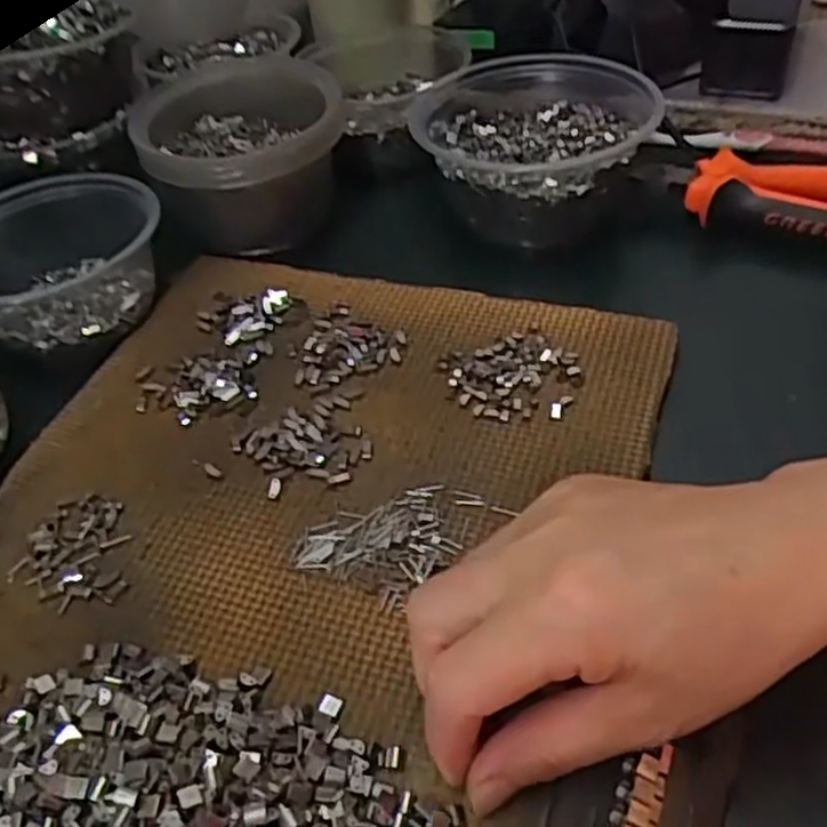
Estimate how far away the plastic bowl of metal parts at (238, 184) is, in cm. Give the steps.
Endpoints: (127, 131), (343, 131)
Real span ~ 12.5 cm
Apparent span = 343 - 127 = 216 px
Focal length ~ 850 px
Depth = focal length * real span / apparent span = 850 * 12.5 / 216 = 49.2 cm
